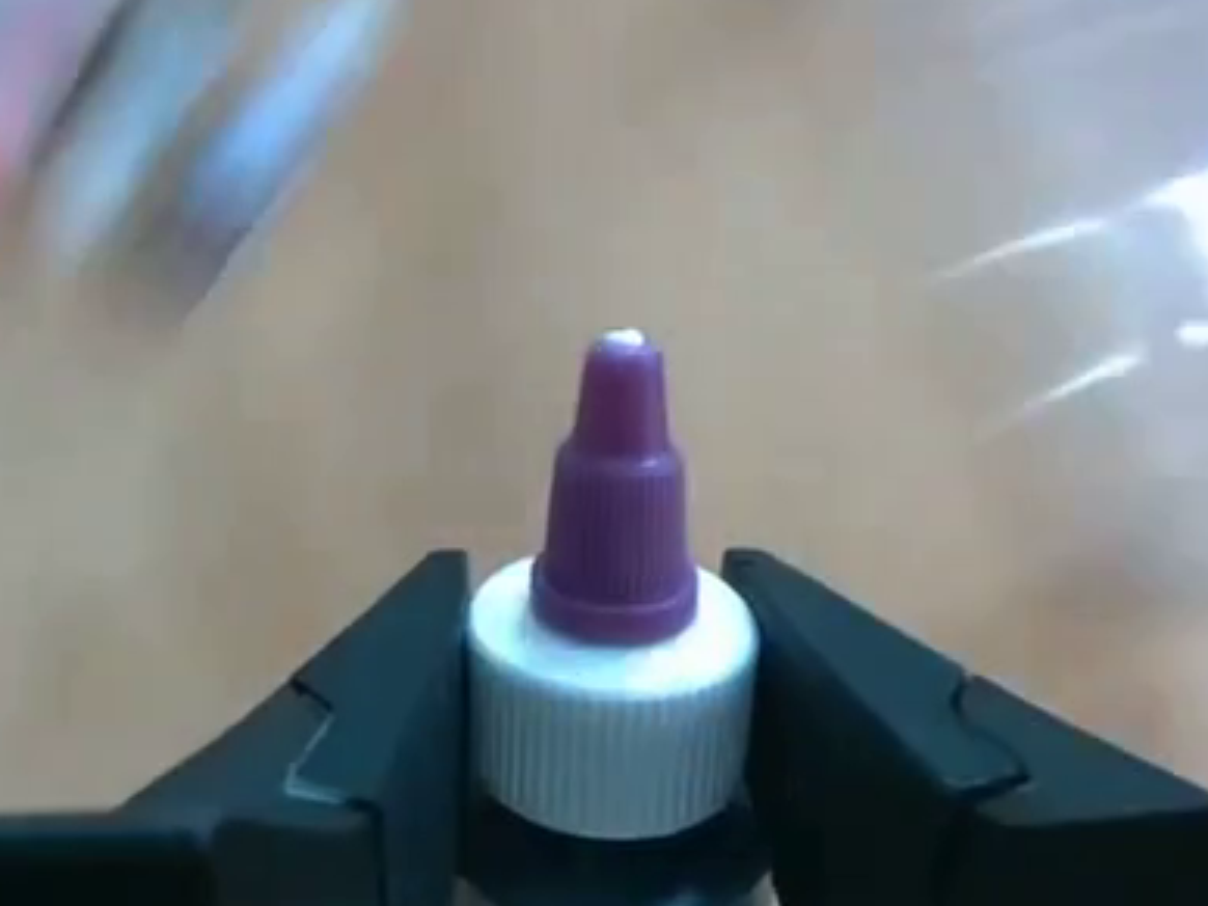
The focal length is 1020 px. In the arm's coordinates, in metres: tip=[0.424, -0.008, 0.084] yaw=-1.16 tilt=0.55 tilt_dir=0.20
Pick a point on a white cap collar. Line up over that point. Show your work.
White cap collar: pixel (614, 670)
Where the gripper would land: (621, 610)
Error right in the image ≈ -0.006 m
Error up in the image ≈ -0.005 m
Image right, in the arm's axes = (cos(yaw), sin(yaw)) = (cos(-1.16), sin(-1.16)) = (0.399, -0.917)
Image up, in the arm's axes = (-sin(yaw), cos(yaw)) = (0.917, 0.399)
Move = error right · image right + error up · image up = -0.006 · (0.399, -0.917) + (-0.005) · (0.917, 0.399) = (-0.007, 0.004) m
Goal = tip + move = (0.424, -0.008) + (-0.007, 0.004) = (0.417, -0.004) m
Distance to move = √((-0.007)² + 0.004²) = 0.008 m
Already lined up (within 0.02 m)? 0.008 < 0.02, so yes
